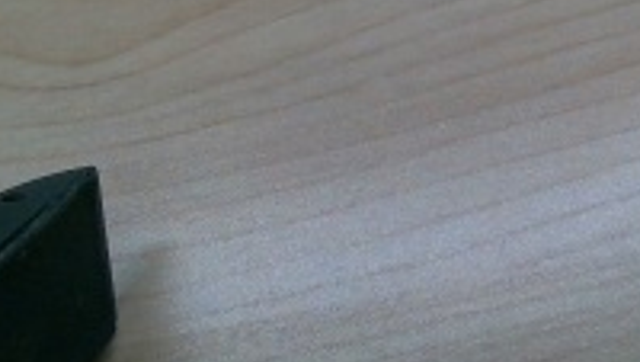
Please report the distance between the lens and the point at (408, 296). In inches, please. around 3.9 in
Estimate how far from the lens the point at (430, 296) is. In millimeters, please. around 98 mm
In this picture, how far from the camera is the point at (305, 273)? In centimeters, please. around 10.1 cm
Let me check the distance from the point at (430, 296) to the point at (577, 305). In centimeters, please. around 2.1 cm
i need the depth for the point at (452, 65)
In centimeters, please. around 11.3 cm
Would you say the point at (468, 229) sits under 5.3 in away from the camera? yes
